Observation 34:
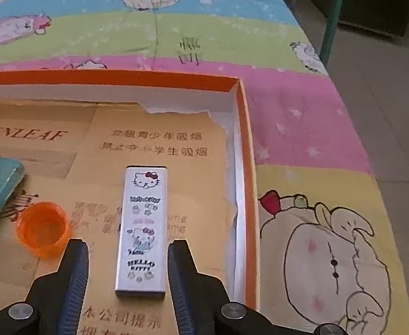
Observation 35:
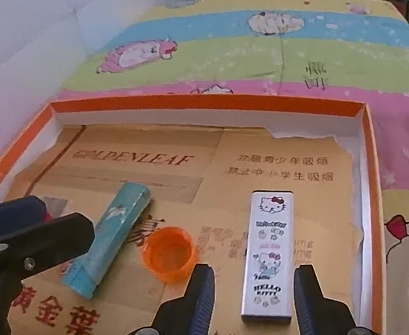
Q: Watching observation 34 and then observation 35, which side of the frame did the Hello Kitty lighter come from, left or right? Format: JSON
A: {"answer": "left"}
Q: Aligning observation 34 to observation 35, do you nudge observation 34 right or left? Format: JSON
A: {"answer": "right"}
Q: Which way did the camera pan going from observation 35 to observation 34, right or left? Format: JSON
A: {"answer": "right"}
